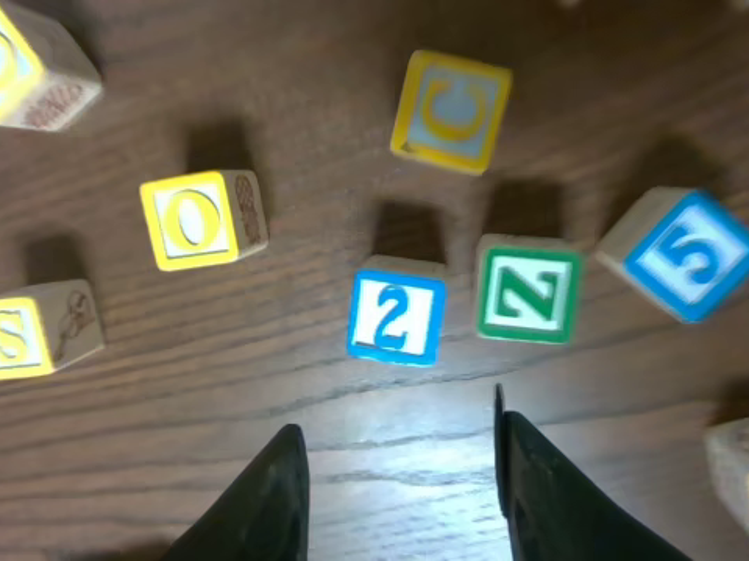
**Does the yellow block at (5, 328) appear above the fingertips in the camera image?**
yes

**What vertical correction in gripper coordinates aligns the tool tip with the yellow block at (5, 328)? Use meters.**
down 0.021m

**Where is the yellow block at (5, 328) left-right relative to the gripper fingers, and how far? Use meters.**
left 0.140m

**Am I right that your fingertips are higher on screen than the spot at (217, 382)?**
no

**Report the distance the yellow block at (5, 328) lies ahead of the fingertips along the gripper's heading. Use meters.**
0.085m

